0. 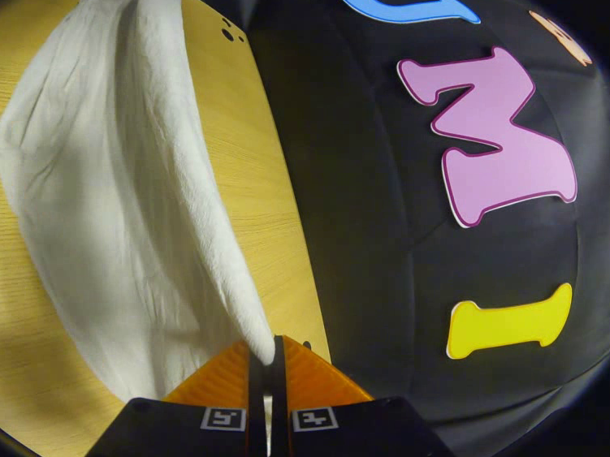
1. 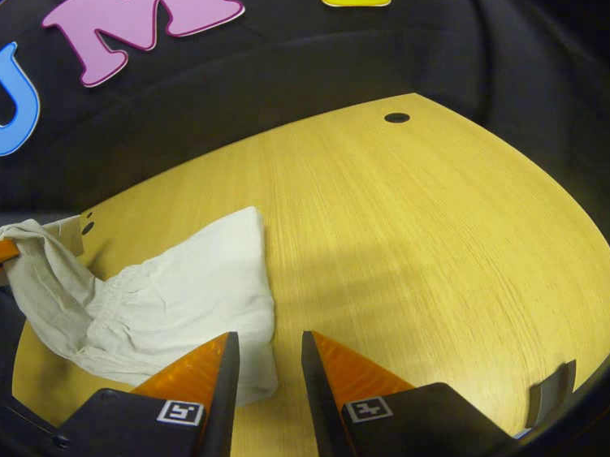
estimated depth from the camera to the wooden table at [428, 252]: 270 mm
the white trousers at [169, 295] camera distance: 286 mm
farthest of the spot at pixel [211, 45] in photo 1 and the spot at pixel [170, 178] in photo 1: the spot at pixel [170, 178] in photo 1
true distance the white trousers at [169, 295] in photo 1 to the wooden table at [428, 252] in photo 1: 316 mm
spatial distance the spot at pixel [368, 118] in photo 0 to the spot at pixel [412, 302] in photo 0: 446 mm
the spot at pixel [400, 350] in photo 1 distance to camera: 204 mm
